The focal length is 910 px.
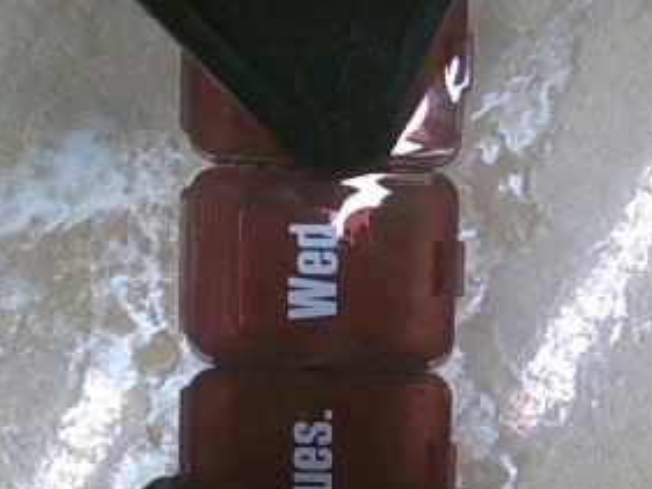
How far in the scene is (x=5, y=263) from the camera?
15.3cm

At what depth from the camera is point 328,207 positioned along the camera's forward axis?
12.9 cm

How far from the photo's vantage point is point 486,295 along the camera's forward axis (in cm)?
15.3

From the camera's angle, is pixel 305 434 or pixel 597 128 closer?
pixel 305 434

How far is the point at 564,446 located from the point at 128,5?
103 millimetres

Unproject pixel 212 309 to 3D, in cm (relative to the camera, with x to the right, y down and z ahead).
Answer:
(-1.6, 0.9, 13.0)

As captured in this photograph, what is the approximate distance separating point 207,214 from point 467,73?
45mm

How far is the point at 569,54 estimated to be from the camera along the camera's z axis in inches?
6.02

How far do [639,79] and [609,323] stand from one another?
0.041 meters

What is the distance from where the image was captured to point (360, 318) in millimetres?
128

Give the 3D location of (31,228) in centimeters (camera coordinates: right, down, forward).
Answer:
(-4.9, -0.2, 15.3)

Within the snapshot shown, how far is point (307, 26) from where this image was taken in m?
0.096

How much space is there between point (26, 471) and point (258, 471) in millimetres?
48

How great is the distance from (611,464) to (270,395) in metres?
0.064

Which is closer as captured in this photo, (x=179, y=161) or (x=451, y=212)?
(x=451, y=212)

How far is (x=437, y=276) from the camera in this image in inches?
5.03

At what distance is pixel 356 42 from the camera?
100 mm

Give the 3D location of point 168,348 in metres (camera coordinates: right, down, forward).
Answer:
(-0.027, 0.018, 0.153)

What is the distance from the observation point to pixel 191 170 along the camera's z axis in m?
0.153

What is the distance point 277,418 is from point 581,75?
0.076 metres

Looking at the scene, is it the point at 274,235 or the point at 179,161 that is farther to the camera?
the point at 179,161
